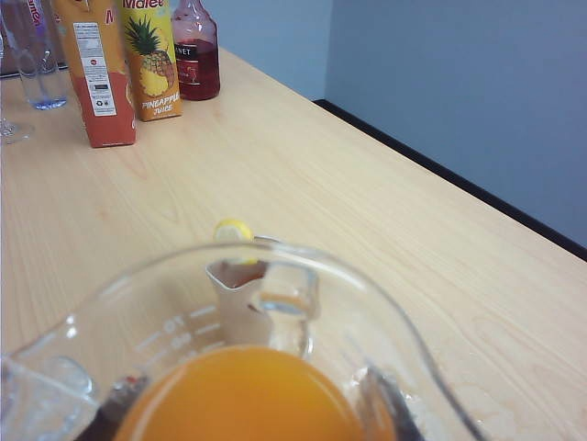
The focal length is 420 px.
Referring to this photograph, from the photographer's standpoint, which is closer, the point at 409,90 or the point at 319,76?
the point at 409,90

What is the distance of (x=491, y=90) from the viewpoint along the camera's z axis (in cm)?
172.9

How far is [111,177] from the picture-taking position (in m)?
0.599

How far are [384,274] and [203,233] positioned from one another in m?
0.225

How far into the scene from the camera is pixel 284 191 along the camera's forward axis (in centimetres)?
59.8

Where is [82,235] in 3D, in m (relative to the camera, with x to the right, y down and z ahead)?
(-0.259, 0.020, 0.500)

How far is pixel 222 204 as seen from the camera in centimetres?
56.4

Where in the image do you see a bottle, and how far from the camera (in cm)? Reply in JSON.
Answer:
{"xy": [194, 55], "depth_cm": 77.2}

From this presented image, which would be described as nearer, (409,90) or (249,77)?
(249,77)

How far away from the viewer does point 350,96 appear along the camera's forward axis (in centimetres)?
252.9

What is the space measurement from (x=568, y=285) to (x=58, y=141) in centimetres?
74.9

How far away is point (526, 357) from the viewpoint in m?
0.401

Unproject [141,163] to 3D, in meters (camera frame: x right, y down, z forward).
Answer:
(-0.238, -0.083, 0.633)

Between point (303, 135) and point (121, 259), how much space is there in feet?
1.271

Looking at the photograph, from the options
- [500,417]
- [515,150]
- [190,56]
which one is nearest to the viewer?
[500,417]

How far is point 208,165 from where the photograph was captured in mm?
641

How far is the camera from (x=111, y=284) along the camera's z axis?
0.441 meters

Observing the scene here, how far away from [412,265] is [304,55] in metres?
2.232
